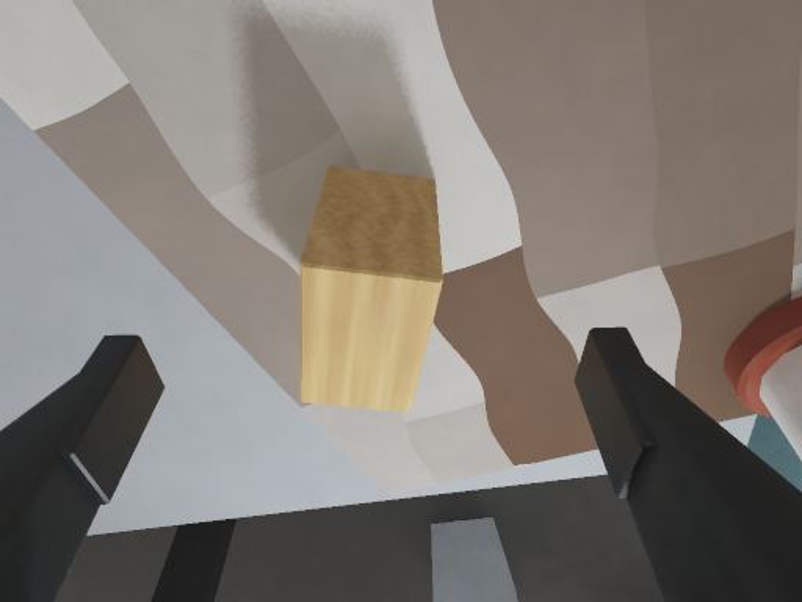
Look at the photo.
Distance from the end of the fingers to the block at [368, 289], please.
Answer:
approx. 50 mm
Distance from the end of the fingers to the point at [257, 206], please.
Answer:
approx. 138 mm
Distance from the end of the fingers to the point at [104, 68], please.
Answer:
approx. 166 mm
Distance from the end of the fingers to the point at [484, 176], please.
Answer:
approx. 129 mm
